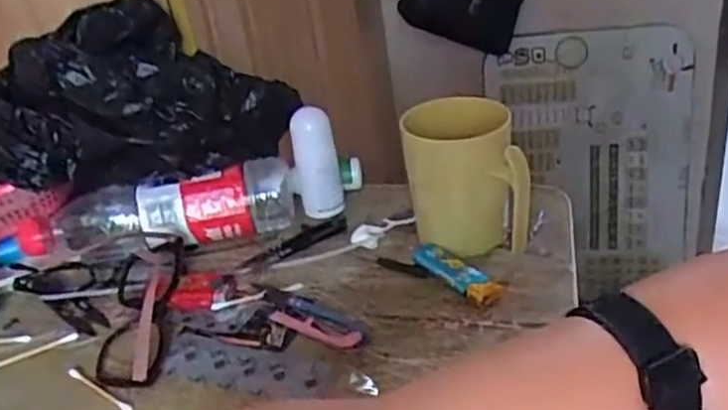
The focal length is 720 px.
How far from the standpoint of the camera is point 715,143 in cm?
160.8

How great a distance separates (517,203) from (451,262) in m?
0.068

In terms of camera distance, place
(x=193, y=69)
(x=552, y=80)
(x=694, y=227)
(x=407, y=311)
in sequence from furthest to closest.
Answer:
(x=694, y=227) → (x=552, y=80) → (x=193, y=69) → (x=407, y=311)

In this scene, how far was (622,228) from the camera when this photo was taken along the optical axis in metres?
1.482

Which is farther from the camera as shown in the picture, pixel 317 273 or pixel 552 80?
pixel 552 80

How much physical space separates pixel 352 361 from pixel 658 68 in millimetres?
1151

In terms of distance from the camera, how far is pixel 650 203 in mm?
1462

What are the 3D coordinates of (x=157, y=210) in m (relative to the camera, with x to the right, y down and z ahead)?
(-0.168, 0.005, 0.600)

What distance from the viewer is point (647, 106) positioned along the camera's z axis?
1.413m

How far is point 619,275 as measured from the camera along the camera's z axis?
1525mm

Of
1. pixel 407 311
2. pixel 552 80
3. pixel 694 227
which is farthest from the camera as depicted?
pixel 694 227

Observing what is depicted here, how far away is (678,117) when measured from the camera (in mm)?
1435

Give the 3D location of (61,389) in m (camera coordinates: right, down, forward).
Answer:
(-0.201, 0.123, 0.492)

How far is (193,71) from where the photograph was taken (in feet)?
1.893

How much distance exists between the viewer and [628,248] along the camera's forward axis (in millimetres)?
1505

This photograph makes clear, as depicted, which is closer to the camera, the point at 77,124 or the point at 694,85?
the point at 77,124

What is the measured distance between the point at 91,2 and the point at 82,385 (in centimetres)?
34.1

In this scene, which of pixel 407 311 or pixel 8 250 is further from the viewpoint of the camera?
pixel 8 250

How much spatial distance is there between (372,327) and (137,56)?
28.2 centimetres

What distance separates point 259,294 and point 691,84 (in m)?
1.177

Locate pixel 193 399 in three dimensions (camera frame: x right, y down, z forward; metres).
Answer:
(-0.110, 0.125, 0.470)

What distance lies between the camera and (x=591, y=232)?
150.2 centimetres

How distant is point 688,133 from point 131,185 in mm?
1222
